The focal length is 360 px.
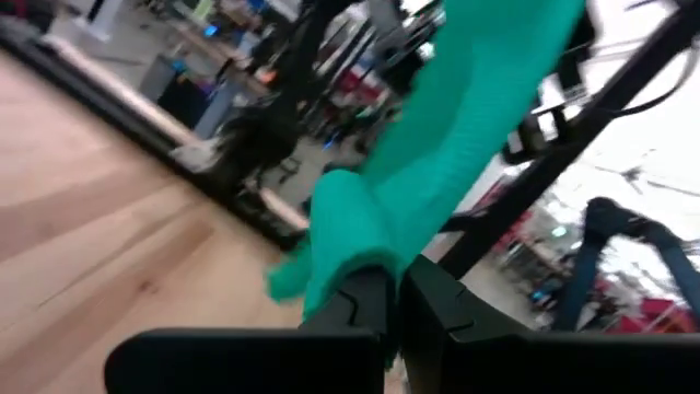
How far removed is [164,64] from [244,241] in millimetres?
2031

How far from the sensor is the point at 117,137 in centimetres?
48.7

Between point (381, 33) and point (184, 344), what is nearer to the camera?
point (184, 344)

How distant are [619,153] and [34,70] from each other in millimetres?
4522

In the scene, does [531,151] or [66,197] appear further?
[66,197]

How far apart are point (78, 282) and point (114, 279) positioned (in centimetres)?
2.8

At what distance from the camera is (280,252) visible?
1.759 ft

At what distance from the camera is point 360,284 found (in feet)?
0.25

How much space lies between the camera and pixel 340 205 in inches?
4.17

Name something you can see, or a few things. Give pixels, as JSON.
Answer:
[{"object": "bandage", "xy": [459, 122]}]

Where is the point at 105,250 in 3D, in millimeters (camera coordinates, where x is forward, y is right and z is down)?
(318, -224, 46)

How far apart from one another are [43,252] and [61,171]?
0.12 meters

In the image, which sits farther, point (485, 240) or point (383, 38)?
point (485, 240)

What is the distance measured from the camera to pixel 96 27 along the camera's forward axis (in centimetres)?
297.6

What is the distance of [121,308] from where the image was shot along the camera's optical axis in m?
0.28

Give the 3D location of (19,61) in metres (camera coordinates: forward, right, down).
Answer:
(0.474, -0.450, -0.186)

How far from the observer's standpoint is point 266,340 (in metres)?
0.03

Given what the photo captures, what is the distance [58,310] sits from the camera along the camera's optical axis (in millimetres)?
248
